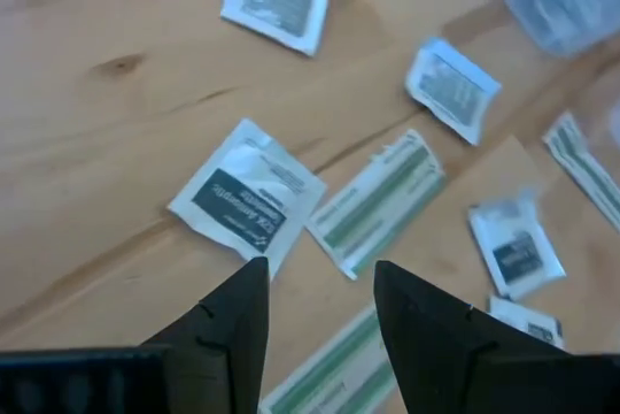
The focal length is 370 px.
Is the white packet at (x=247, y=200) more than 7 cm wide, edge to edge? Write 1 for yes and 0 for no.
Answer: 0
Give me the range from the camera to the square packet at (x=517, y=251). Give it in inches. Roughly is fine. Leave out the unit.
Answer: 8
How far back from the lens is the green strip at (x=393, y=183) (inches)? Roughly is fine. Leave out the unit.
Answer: 8
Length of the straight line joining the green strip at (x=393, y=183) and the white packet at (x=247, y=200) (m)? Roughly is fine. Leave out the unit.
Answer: 0.08
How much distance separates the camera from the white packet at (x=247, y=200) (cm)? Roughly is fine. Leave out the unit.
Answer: 16
